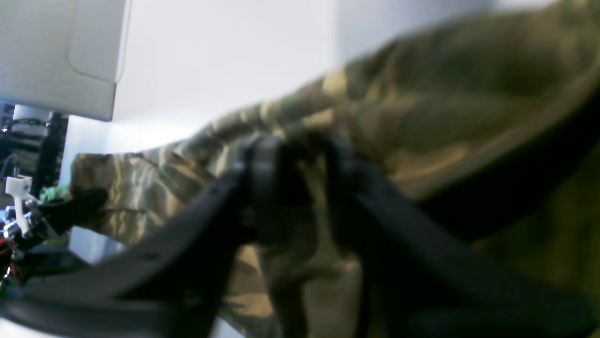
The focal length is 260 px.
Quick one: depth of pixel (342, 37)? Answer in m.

0.169 metres

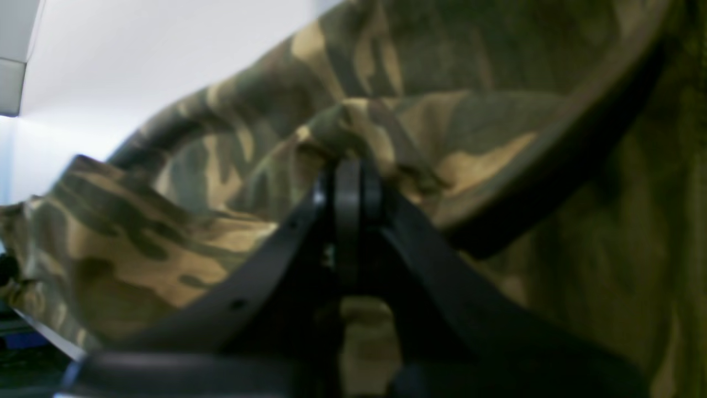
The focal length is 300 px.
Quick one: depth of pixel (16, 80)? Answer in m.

0.537 metres

